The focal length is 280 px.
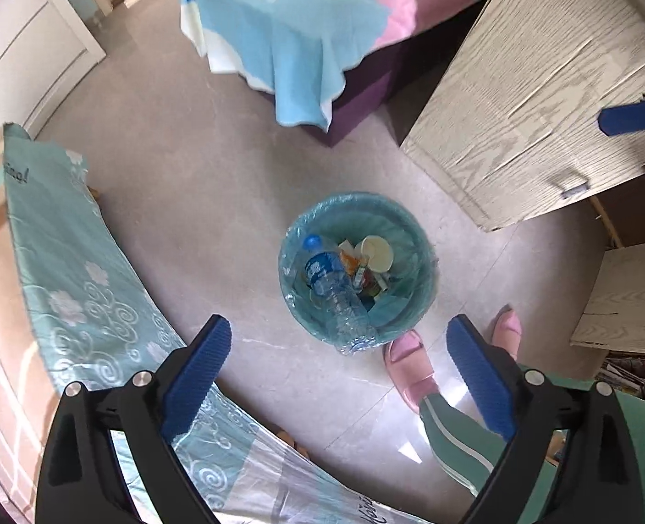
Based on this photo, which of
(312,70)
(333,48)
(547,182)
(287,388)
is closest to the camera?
(333,48)

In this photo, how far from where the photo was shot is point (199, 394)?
8.6 centimetres

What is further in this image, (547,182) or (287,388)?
(287,388)

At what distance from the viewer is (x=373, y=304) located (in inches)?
23.18

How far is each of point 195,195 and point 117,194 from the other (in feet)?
0.975

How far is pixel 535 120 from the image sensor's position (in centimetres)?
32.0

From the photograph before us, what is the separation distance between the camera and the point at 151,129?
714mm

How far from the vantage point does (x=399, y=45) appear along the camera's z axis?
444 millimetres

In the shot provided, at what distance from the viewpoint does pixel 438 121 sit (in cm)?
51.5

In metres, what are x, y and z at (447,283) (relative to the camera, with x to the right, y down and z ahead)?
(0.331, 0.060, 0.701)

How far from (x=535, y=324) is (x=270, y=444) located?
2.723ft

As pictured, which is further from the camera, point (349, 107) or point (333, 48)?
point (349, 107)

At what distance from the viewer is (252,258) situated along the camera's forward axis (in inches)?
27.29

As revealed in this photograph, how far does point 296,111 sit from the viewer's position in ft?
1.550

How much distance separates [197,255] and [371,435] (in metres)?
0.671

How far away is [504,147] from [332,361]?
2.043 ft

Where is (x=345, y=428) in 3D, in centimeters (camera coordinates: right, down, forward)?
(5.6, 44.9, 66.3)
